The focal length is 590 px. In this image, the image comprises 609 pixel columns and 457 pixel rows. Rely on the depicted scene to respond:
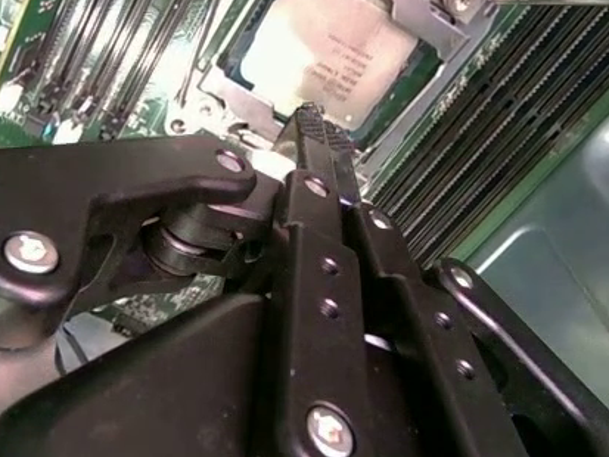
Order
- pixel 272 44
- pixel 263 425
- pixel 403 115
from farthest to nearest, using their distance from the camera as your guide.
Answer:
pixel 403 115, pixel 272 44, pixel 263 425

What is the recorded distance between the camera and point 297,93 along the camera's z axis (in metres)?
0.180

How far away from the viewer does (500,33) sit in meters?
0.179

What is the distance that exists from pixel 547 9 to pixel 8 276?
6.52 inches

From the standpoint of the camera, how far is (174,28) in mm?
172

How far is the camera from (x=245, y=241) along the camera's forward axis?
0.115m

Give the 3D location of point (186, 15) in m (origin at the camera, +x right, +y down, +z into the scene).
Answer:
(-0.035, -0.064, 0.170)

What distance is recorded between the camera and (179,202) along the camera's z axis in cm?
10.1

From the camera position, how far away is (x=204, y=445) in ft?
0.207

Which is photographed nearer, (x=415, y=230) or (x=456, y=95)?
(x=456, y=95)

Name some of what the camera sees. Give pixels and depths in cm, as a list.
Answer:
- cpu [332,61]: 17.4 cm

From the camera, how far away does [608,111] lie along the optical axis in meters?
0.195

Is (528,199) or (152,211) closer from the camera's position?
(152,211)

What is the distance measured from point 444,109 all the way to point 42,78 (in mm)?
129

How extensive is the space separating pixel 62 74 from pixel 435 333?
14.3 cm

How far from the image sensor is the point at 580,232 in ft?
0.621

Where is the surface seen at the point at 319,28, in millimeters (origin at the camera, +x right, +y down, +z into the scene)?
(4, -59, 169)
